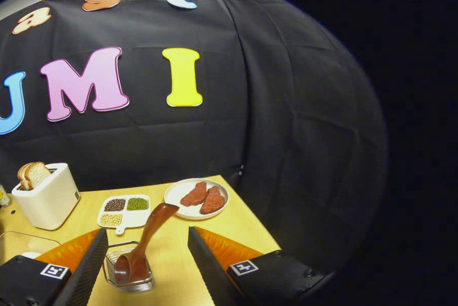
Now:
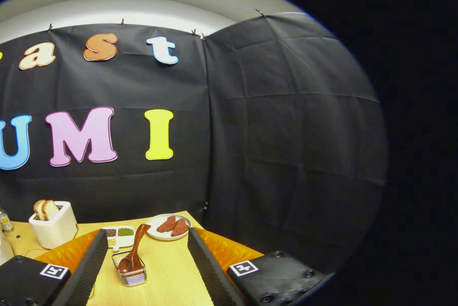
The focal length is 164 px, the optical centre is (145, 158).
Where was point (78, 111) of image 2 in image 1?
[78, 56]
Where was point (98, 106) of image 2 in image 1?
[102, 47]
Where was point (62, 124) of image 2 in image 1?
[60, 73]
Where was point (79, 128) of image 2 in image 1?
[80, 74]
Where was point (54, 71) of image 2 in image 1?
[50, 27]
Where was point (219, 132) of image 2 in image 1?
[256, 80]
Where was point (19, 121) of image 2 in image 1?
[12, 79]
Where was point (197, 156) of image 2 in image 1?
[233, 106]
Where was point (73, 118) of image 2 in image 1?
[72, 64]
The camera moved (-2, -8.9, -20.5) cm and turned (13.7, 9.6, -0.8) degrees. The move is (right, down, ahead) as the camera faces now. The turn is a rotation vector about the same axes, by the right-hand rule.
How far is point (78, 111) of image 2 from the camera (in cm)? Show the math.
Match in image 1: (78, 56)
Lens distortion: too large to triangulate
Depth ≈ 77.9 cm
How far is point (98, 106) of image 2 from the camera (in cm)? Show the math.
Match in image 1: (102, 47)
Lens distortion: too large to triangulate
Depth ≈ 80.6 cm
